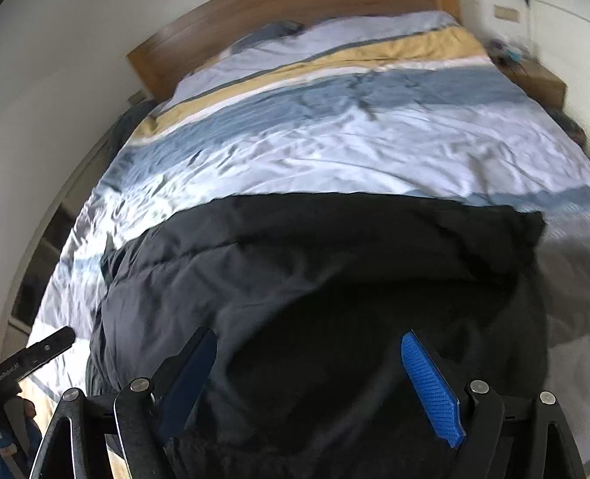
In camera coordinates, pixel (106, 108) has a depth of 1399 mm.
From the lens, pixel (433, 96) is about 559 mm away.
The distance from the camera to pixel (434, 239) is 164 mm.
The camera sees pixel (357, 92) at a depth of 665 mm.
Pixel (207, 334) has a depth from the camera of 103 mm.
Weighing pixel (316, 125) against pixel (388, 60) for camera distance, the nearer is pixel (316, 125).
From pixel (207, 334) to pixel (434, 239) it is 150 mm.
